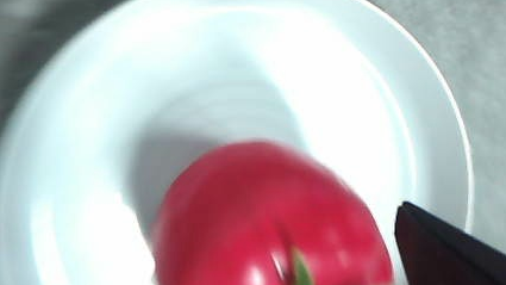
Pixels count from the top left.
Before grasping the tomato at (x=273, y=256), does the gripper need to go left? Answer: No.
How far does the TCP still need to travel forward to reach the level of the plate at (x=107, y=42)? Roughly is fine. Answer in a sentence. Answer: Projected onto the approach axis, the distance from the fingertips to the plate at (x=107, y=42) comes to 3 in.
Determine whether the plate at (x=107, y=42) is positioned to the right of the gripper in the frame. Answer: No.
